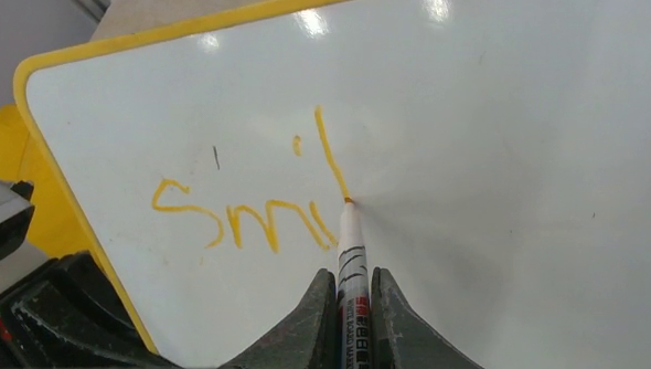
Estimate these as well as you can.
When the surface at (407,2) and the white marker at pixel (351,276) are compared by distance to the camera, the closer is the white marker at pixel (351,276).
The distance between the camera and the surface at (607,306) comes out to 17.6 cm.
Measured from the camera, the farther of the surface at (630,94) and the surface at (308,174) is the surface at (308,174).
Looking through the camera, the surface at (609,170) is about 15.5 cm away.
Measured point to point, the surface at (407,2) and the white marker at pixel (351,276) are 9.2 cm apart.
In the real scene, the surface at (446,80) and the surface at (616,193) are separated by 7.2 cm, point to point.
